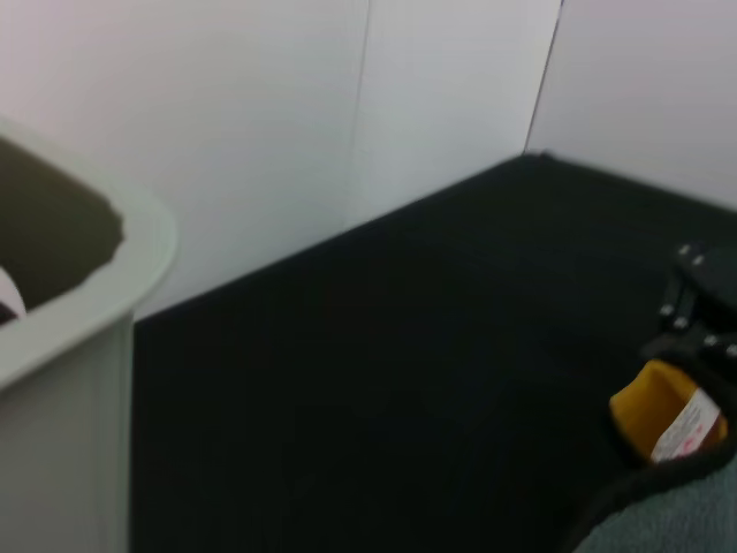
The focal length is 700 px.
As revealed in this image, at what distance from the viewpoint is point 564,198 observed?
2.557 ft

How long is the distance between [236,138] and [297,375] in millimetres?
169

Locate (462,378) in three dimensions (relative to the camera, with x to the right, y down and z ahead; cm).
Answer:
(6.8, 6.7, 47.3)

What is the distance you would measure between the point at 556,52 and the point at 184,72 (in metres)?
0.492

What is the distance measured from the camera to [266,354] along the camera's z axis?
18.46 inches

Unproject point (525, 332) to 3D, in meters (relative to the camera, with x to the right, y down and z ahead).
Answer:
(0.125, 0.040, 0.533)

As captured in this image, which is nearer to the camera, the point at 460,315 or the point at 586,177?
the point at 460,315

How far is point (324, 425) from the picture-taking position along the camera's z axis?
0.416m

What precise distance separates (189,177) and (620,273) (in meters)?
0.391

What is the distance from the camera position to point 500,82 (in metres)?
0.740

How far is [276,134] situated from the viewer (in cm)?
51.5

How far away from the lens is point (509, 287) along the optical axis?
0.590 m

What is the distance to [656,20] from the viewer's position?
2.398 feet

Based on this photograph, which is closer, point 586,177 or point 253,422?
point 253,422

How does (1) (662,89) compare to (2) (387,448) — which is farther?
(1) (662,89)

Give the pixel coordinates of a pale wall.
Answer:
(346, 116)

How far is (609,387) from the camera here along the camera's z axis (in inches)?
19.08

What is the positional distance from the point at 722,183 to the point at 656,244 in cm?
13.9
